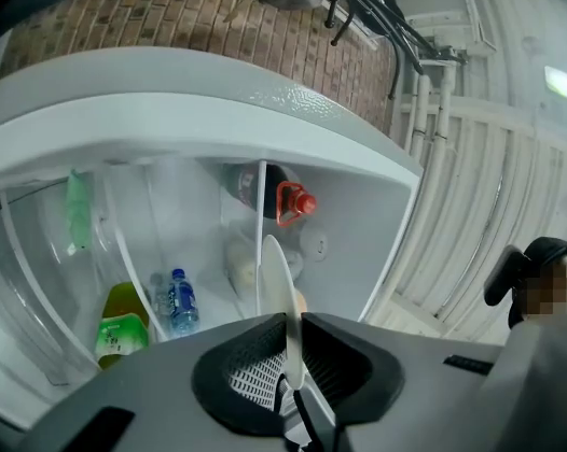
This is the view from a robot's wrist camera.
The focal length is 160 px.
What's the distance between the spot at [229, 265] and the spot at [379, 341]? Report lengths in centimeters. 52.5 centimeters
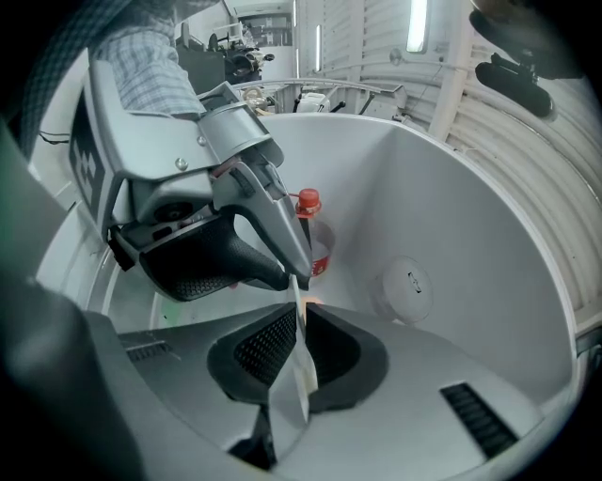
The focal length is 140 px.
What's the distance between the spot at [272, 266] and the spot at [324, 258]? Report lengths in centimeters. 15.5 centimeters
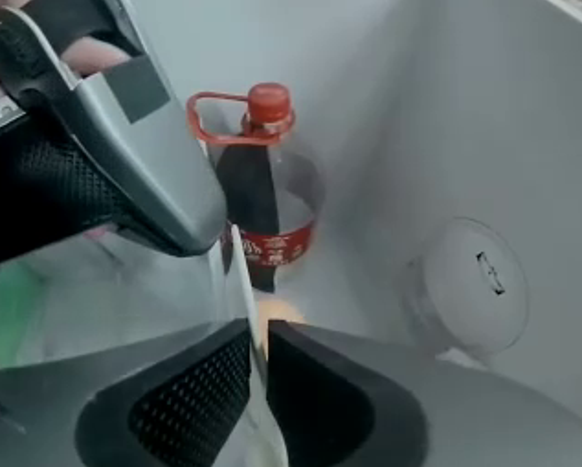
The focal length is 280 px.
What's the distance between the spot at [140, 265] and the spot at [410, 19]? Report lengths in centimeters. 50.4 centimeters
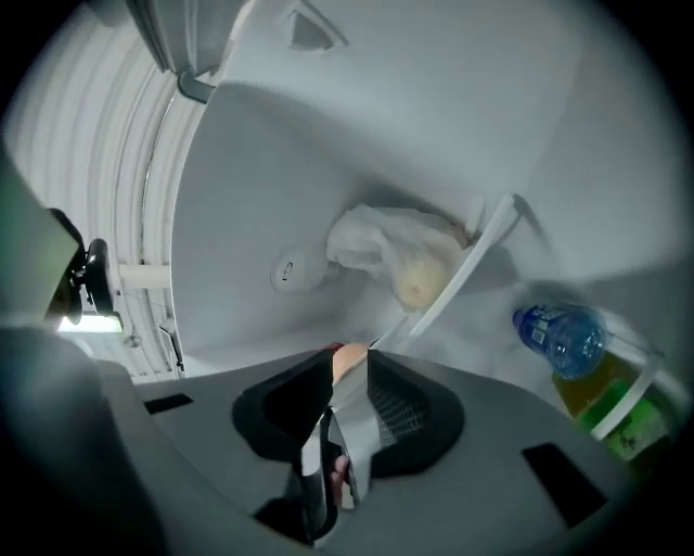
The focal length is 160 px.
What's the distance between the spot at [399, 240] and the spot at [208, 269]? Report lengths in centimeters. 26.2 centimeters
